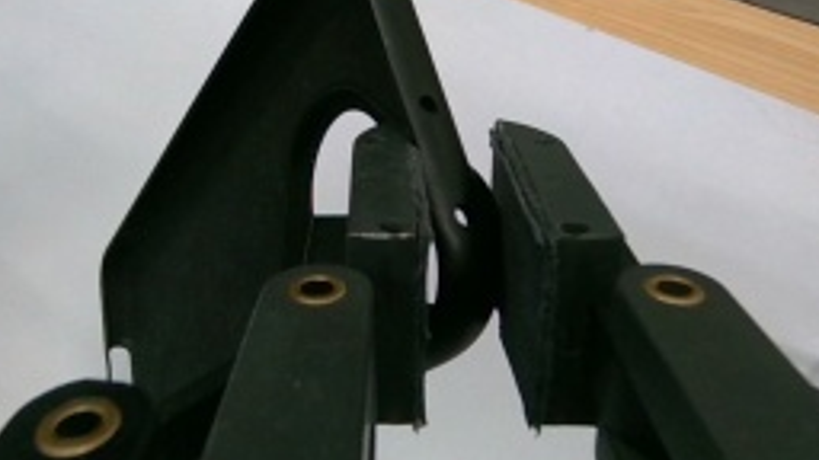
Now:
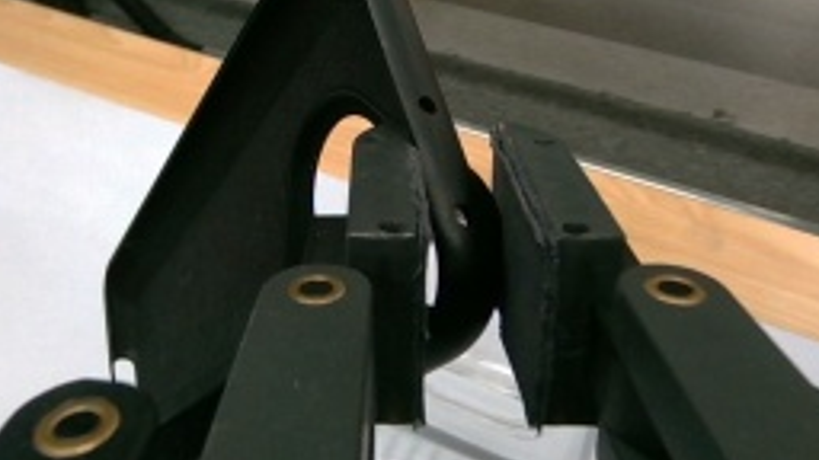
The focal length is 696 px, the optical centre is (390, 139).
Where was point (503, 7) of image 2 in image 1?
out of view
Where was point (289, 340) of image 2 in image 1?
on the gripper
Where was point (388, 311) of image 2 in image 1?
on the gripper
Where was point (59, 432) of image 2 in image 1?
on the gripper
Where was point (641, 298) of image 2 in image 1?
on the gripper
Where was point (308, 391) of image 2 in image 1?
on the gripper
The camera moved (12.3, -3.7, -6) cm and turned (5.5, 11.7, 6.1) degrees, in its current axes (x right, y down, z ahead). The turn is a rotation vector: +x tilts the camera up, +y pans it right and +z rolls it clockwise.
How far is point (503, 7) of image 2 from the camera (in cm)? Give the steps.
Match in image 1: out of view, so can't triangulate
Depth ≈ 175.1 cm
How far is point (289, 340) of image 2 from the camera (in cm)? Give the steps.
Match in image 1: it moves with the camera, so can't triangulate
Depth ≈ 6.3 cm
